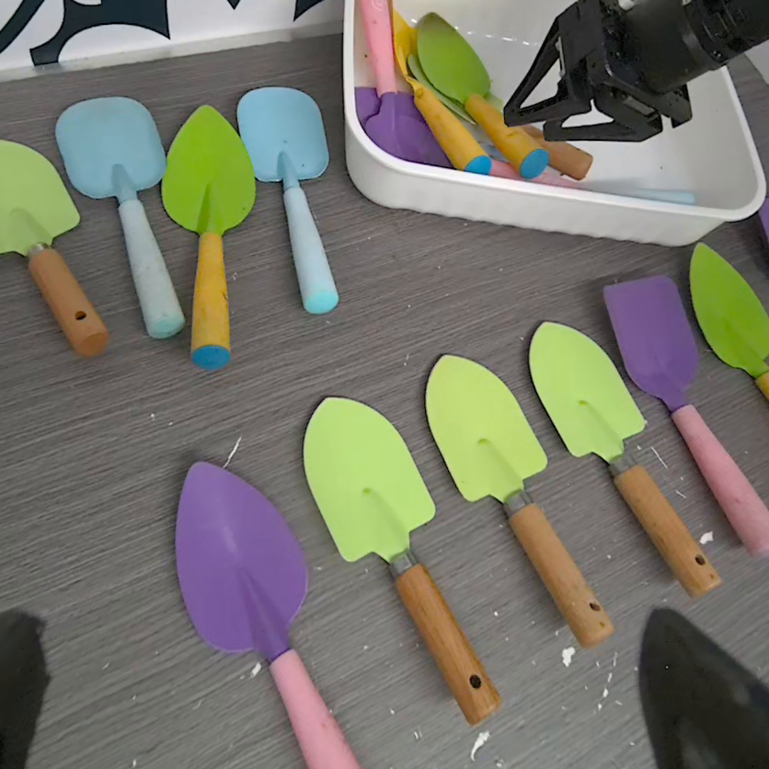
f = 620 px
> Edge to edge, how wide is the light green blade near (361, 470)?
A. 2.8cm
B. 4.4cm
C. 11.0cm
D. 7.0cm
D
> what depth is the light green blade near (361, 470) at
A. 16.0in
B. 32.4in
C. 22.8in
A
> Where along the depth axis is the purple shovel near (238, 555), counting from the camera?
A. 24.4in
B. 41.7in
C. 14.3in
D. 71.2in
C
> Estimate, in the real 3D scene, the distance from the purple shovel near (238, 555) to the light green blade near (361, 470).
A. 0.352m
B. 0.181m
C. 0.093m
C
